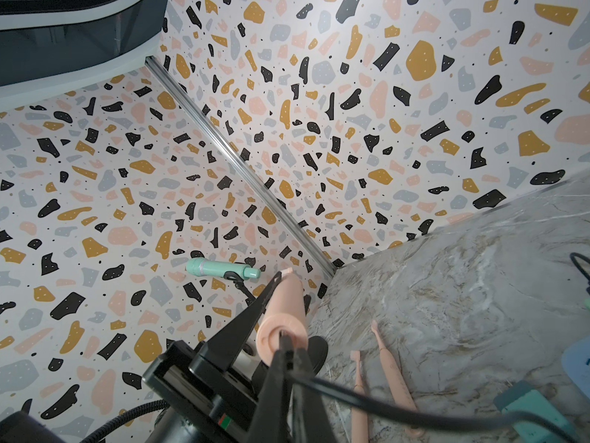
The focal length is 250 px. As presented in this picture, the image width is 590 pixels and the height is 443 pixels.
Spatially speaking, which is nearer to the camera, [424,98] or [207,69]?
[424,98]

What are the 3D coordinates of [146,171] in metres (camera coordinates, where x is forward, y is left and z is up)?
(0.717, 0.436, 0.136)

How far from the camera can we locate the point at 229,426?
0.14 metres

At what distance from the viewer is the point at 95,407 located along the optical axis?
49.3 centimetres

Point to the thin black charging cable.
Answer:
[363,402]

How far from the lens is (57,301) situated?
1.704 ft

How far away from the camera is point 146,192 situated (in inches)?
27.55

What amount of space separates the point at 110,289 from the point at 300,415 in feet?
2.23

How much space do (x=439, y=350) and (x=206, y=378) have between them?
0.38 m

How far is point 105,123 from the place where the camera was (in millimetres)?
703

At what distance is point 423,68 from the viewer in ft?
1.67

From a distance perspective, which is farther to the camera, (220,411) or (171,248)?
(171,248)

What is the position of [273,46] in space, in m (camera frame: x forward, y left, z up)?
(0.631, 0.057, 0.417)

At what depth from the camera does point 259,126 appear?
775mm

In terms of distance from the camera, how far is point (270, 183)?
2.884 ft

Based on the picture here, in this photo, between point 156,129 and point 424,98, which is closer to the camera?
point 424,98

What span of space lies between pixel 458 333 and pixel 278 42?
687 mm

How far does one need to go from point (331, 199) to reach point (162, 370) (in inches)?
27.18
